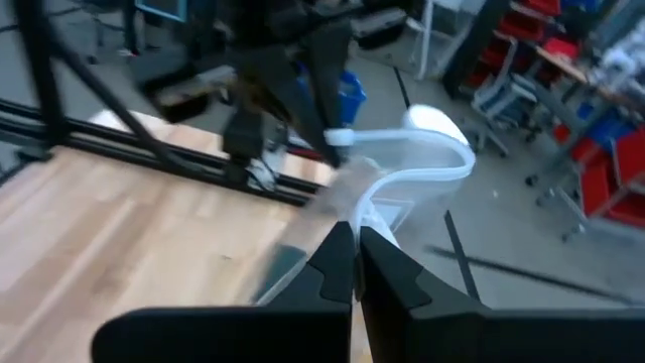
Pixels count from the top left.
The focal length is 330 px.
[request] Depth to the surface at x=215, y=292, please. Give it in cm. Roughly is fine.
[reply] About 52 cm from the camera.
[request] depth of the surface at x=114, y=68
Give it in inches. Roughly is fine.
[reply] It's about 97 in away.
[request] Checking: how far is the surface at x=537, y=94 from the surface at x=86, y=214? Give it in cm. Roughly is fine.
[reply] Somewhere around 359 cm.
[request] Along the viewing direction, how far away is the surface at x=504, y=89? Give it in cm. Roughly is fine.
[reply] Close to 315 cm.
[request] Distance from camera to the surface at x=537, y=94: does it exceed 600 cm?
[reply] No
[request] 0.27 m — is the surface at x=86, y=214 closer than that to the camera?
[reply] No
